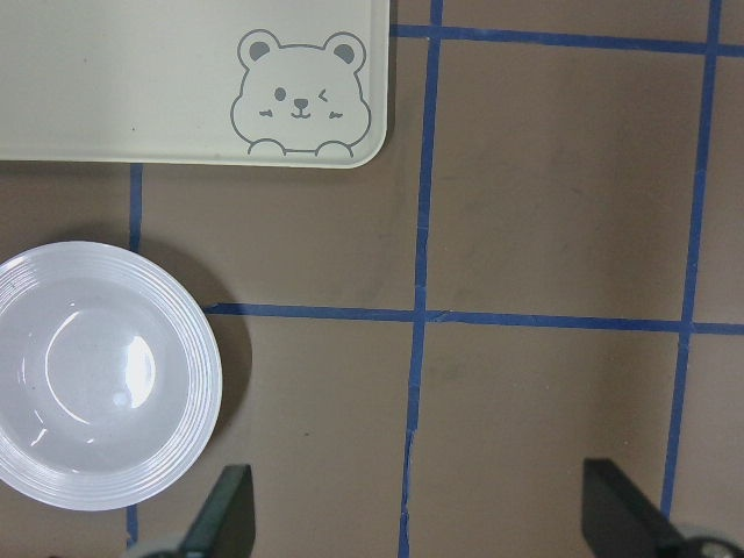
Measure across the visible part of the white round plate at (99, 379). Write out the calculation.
Actual span ≈ 22.3 cm
Edges: (111, 245), (111, 508)
Span in the image = 508 − 245 = 263 px
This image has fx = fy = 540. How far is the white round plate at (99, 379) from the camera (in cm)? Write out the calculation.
Depth = focal length × actual span / span in the image = 540 × 22.3 / 263 = 45.8 cm
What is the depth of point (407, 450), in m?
0.485
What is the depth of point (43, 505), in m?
0.484
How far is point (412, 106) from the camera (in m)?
0.453
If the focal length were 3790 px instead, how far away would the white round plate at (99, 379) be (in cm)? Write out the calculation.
Depth = focal length × actual span / span in the image = 3790 × 22.3 / 263 = 321.4 cm
